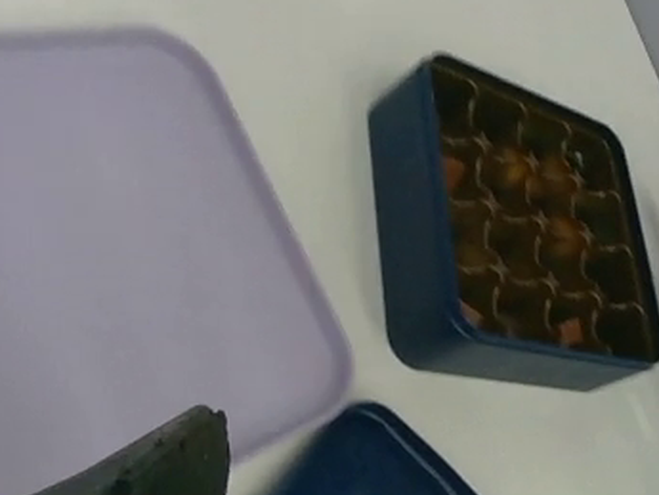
Question: Say the depth of the point at [348, 360]. In inches, please. No need to be exact.
Answer: 17

Question: Say the depth of the point at [316, 21]. In inches, please. No need to be exact.
Answer: 21

Question: Say the depth of the point at [39, 283]. In inches, please. No need to be exact.
Answer: 15

Question: Say the depth of the point at [169, 104]. In inches, please. No need to be exact.
Answer: 18

Question: Say the depth of the point at [35, 241]. In inches, please. No need to be exact.
Answer: 15

